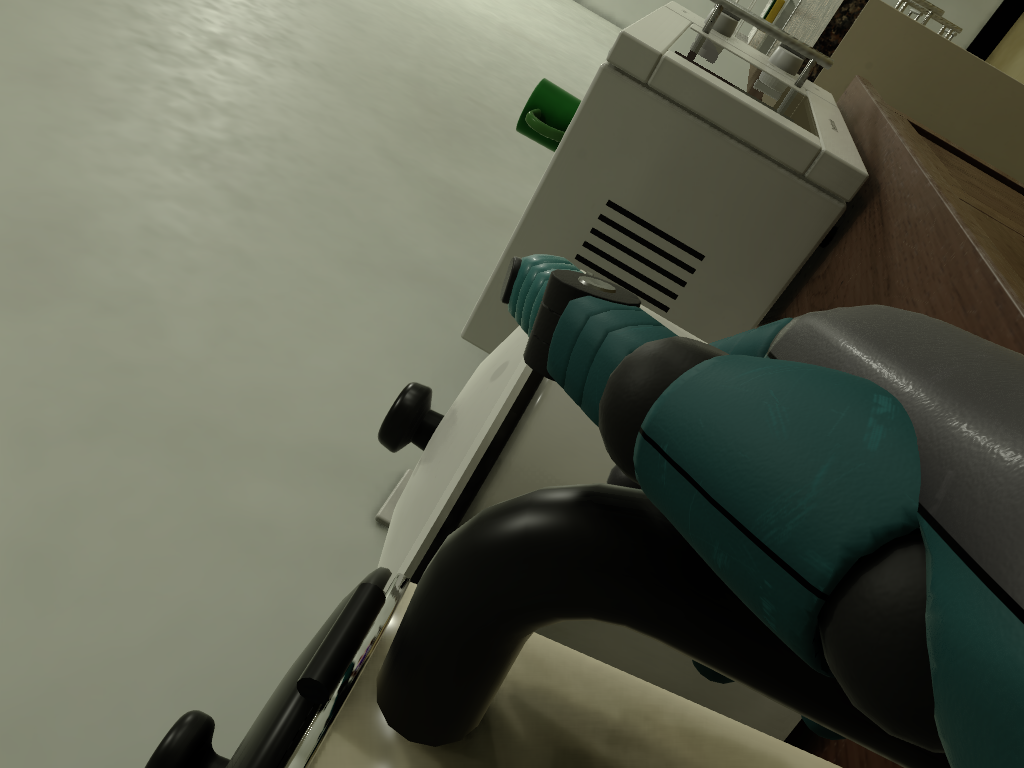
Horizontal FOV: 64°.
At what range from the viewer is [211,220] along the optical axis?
1053 millimetres

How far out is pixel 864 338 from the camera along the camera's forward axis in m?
0.104

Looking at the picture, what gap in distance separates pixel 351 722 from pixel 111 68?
1.345 metres

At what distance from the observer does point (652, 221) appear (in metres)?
0.784

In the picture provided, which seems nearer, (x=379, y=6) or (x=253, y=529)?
(x=253, y=529)

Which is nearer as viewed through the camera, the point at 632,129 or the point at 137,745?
the point at 137,745

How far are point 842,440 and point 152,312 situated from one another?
35.16 inches

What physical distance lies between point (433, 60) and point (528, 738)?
2.075 meters

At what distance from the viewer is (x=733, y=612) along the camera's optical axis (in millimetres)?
130

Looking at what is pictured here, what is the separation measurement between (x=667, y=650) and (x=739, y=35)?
9.284 feet

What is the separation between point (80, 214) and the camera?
3.088ft

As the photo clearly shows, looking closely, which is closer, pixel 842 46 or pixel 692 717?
pixel 692 717

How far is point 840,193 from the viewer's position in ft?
2.387

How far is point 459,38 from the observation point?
2.317 m

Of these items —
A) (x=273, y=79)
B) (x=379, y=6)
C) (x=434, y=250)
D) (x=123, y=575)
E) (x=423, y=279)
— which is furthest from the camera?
(x=379, y=6)

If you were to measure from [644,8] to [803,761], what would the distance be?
12.992 ft

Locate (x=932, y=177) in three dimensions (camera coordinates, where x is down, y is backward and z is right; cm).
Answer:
(-15.7, -61.9, 31.9)

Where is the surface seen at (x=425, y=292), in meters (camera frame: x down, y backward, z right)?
(-0.130, -1.156, -0.123)

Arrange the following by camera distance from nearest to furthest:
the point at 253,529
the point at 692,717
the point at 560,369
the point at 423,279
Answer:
the point at 560,369 → the point at 692,717 → the point at 253,529 → the point at 423,279

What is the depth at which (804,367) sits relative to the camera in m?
0.098

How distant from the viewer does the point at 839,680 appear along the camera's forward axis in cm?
8.0

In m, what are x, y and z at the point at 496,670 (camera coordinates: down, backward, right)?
(0.054, -0.154, -0.003)

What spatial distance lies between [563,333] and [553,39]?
118.72 inches
